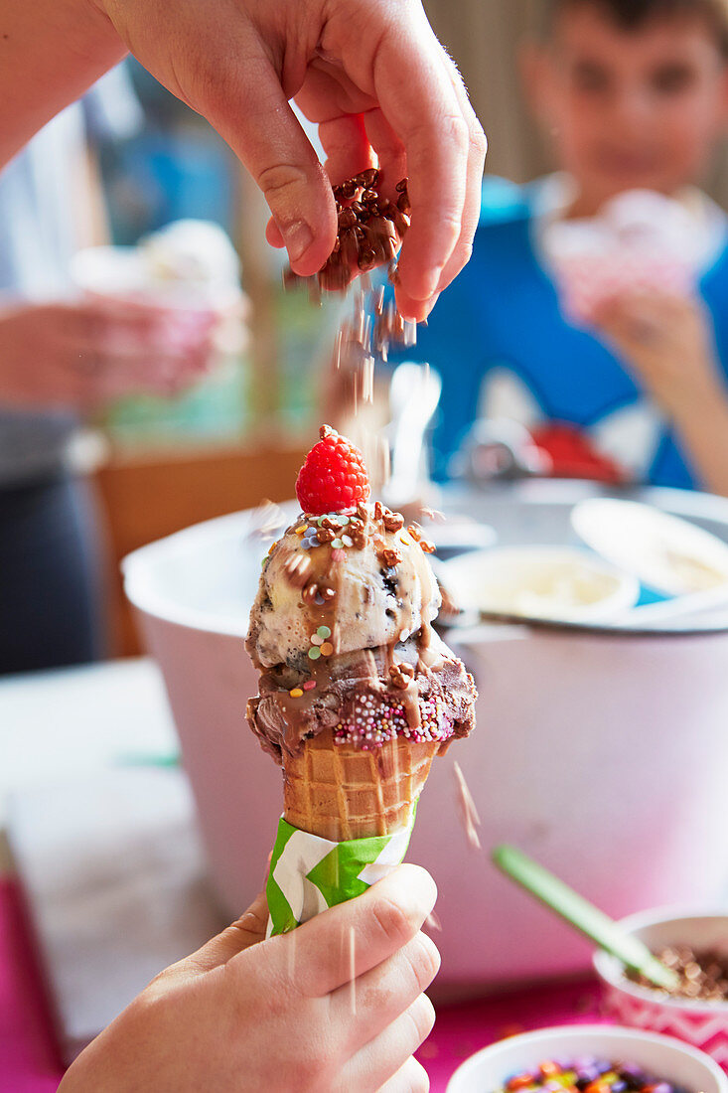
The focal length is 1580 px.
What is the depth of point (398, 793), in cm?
48.2
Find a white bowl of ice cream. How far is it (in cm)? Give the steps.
Pixel: (540, 583)
Endpoints: (444, 575), (639, 592)
Apparent size = sqrt((639 - 444)^2 + (592 - 575)^2) = 196 px
Physical size: about 9.0 cm
Distance from the camera = focal length * physical size / apparent size = 1580 * 9.0 / 196 = 72.6 cm
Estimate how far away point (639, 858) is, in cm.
64.7
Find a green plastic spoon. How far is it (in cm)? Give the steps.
Pixel: (584, 915)
Endpoints: (495, 850), (675, 985)
Apparent size = sqrt((675 - 495)^2 + (985 - 850)^2) = 225 px
Physical size: about 8.8 cm
Distance from the camera = focal length * physical size / apparent size = 1580 * 8.8 / 225 = 61.8 cm
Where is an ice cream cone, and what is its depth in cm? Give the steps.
Pixel: (355, 786)
Endpoints: (284, 799), (428, 772)
Apparent size = sqrt((428 - 284)^2 + (799 - 772)^2) = 147 px
Physical size: about 4.4 cm
Distance from the camera = focal length * physical size / apparent size = 1580 * 4.4 / 147 = 47.3 cm
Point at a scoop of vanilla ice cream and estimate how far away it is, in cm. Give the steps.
Pixel: (352, 603)
Endpoints: (251, 619), (433, 575)
Apparent size = sqrt((433 - 251)^2 + (619 - 575)^2) = 187 px
Physical size: about 5.5 cm
Distance from the camera = focal length * physical size / apparent size = 1580 * 5.5 / 187 = 46.5 cm
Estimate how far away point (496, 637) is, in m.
0.597
